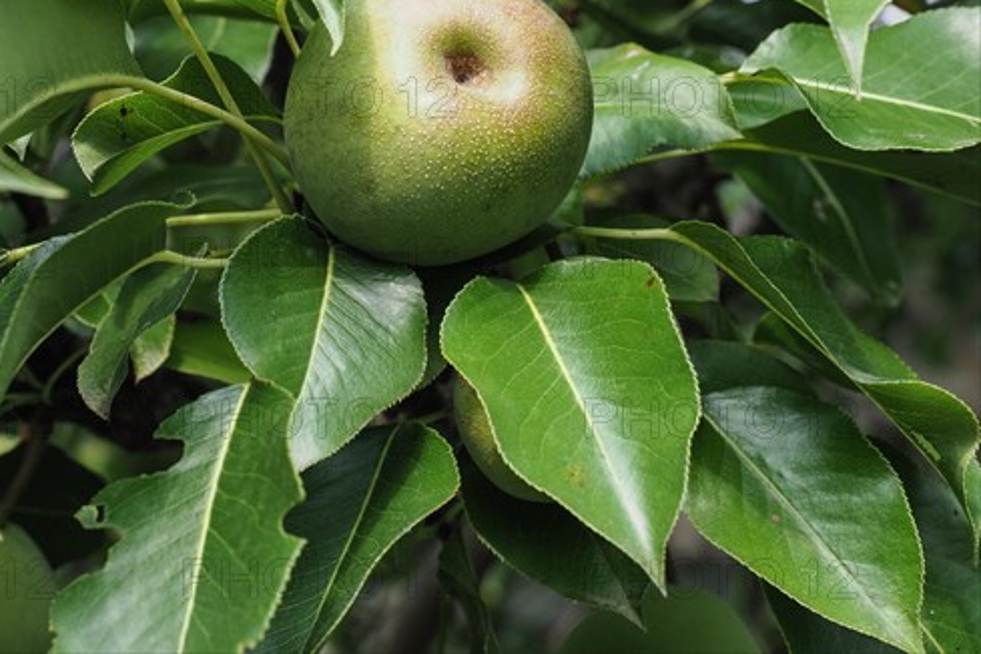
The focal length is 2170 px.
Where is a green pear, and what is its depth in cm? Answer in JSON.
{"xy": [438, 117], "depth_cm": 49.5}
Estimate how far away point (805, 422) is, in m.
0.540
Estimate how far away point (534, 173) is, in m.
0.503
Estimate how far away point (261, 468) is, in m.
0.481
